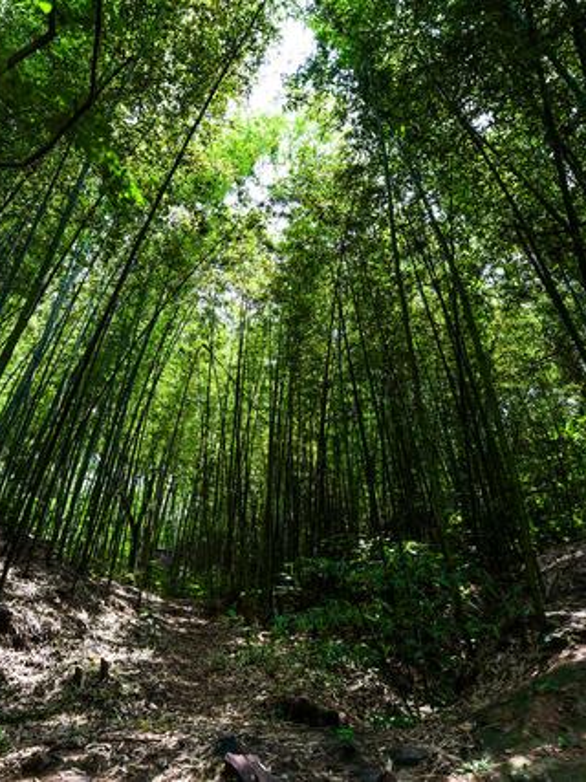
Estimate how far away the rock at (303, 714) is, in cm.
285.5
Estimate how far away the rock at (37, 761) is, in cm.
229.1
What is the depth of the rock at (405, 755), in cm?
222.0
